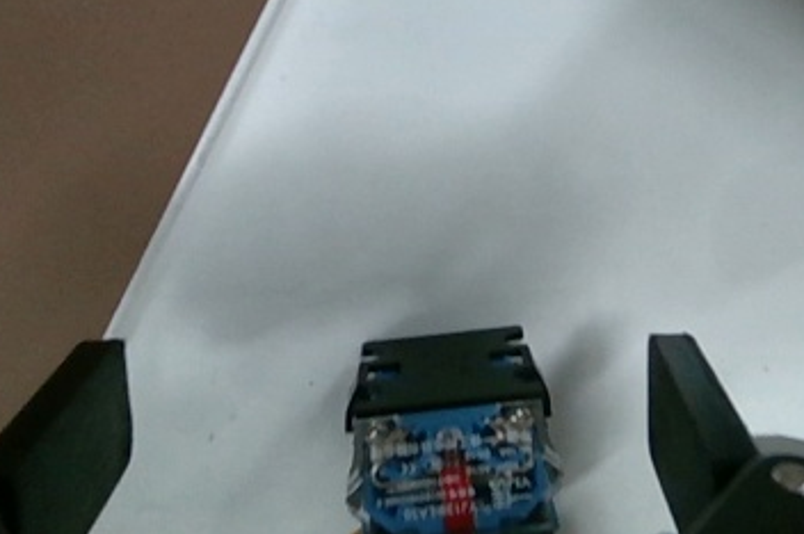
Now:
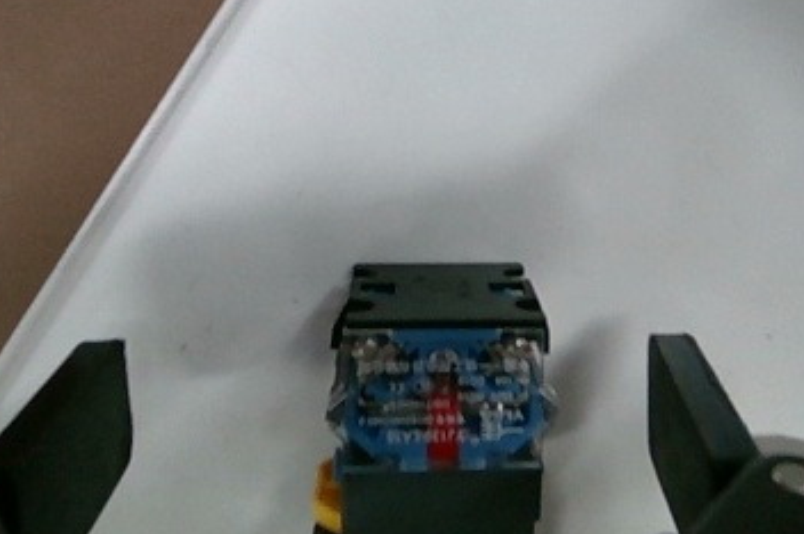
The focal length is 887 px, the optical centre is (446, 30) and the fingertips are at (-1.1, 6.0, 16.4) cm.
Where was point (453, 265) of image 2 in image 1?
[455, 335]
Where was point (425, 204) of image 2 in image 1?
[422, 278]
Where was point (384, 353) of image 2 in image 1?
[393, 437]
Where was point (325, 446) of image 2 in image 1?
[348, 529]
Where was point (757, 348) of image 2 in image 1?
[755, 379]
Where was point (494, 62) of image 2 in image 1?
[471, 138]
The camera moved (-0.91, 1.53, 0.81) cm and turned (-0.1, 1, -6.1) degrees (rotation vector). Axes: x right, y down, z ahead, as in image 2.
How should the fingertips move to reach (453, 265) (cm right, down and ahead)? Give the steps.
Same point in image 1: (455, 335)
Lens distortion: small
Without the rotation = (455, 335) rotated by (0.1, -1, 6.1) degrees = (407, 332)
Shift in y = 332 - 265 = 67 px
Pixels from centre = 332 - 30 = 302 px
Depth = (focal length * move down - pixels from centre * move ahead) / shift = (887 * 1.53 - 302 * 0.81) / 67 = (1357.11 - 244.62) / 67 = 1112.49 / 67 = 16.6 cm
Right of the camera = (x - centre x) * depth / focal length = (453 - 446) * 16.6 / 887 = 0.1 cm
Down from the camera = (y - centre y) * depth / focal length = (265 - 30) * 16.6 / 887 = 4.4 cm
From the fingertips = (right, down, depth) - fingertips = (0.1, 4.4, 16.6) - (-1.1, 6.0, 16.4) = (1.2, -1.6, 0.2) cm
Between the fingers? maybe
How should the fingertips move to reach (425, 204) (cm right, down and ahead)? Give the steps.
Same point in image 1: (422, 278)
Lens distortion: small
Without the rotation = (422, 278) rotated by (0.1, -1, 6.1) degrees = (380, 272)
Shift in y = 272 - 204 = 68 px
Pixels from centre = 272 - 30 = 242 px
Depth = (focal length * move down - pixels from centre * move ahead) / shift = (887 * 1.53 - 242 * 0.81) / 68 = (1357.11 - 196.02) / 68 = 1161.09 / 68 = 17.1 cm
Right of the camera = (x - centre x) * depth / focal length = (425 - 446) * 17.1 / 887 = -0.4 cm
Down from the camera = (y - centre y) * depth / focal length = (204 - 30) * 17.1 / 887 = 3.4 cm
From the fingertips = (right, down, depth) - fingertips = (-0.4, 3.4, 17.1) - (-1.1, 6.0, 16.4) = (0.7, -2.6, 0.7) cm
Between the fingers? no
